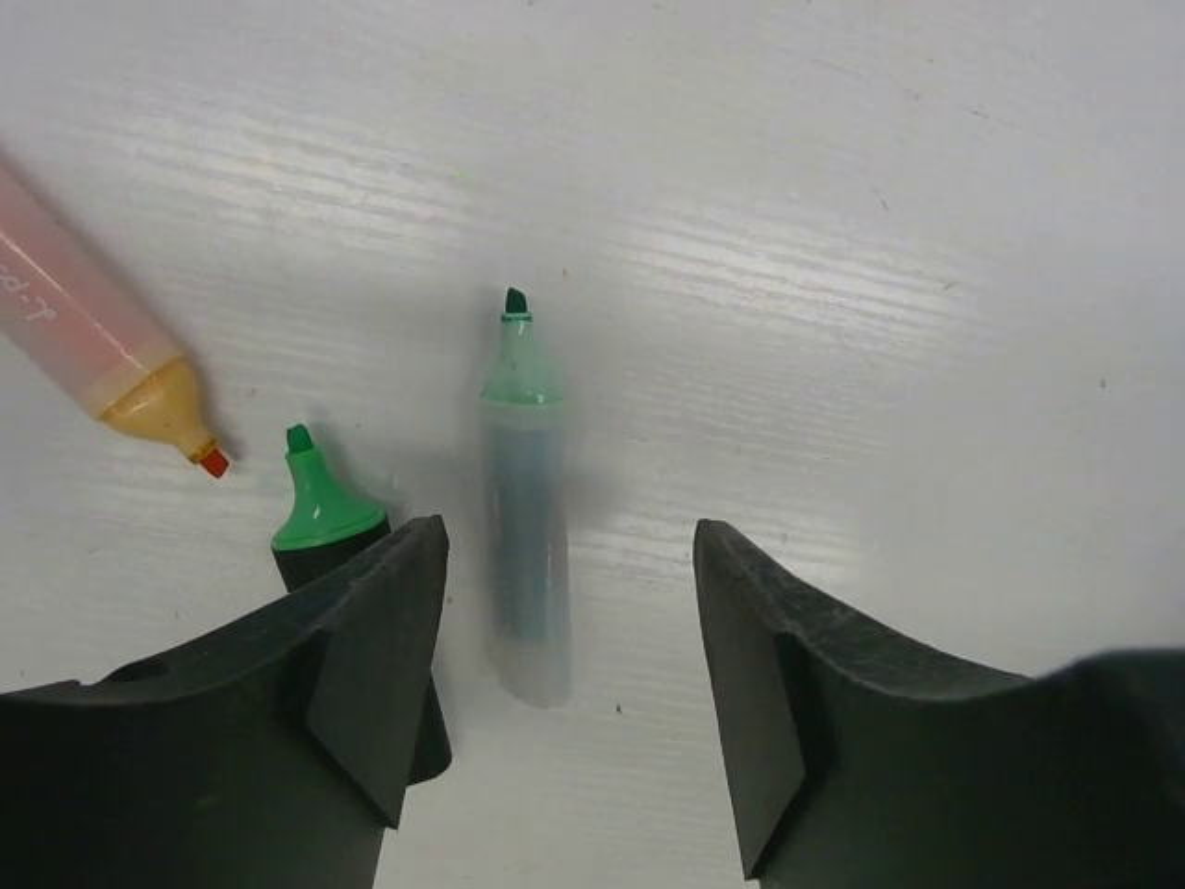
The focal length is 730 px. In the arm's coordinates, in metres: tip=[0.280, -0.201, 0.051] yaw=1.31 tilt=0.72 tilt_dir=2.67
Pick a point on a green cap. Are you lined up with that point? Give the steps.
Green cap: at (326, 513)
Going straight down, the gripper lands at: (548, 492)
Error right in the image ≈ -0.053 m
Error up in the image ≈ -0.001 m
Image right, in the arm's axes = (cos(yaw), sin(yaw)) = (cos(1.31), sin(1.31)) = (0.258, 0.966)
Image up, in the arm's axes = (-sin(yaw), cos(yaw)) = (-0.966, 0.258)
Move = error right × image right + error up × image up = -0.053 × (0.258, 0.966) + (-0.001) × (-0.966, 0.258) = (-0.013, -0.051) m
Target = tip + move = (0.280, -0.201) + (-0.013, -0.051) = (0.267, -0.252) m
Distance to move = √((-0.013)² + (-0.051)²) = 0.053 m
Lined up (within 0.02 m)? 0.053 ≥ 0.02, so no
